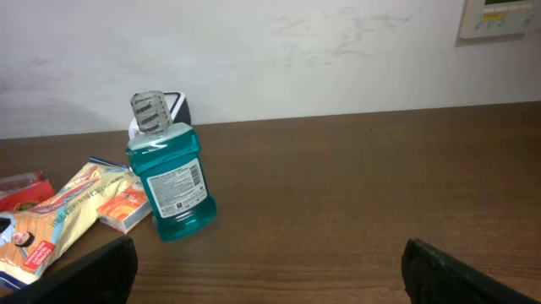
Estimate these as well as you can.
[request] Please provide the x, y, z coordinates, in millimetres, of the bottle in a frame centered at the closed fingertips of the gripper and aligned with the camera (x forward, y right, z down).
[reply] (184, -107, -34)
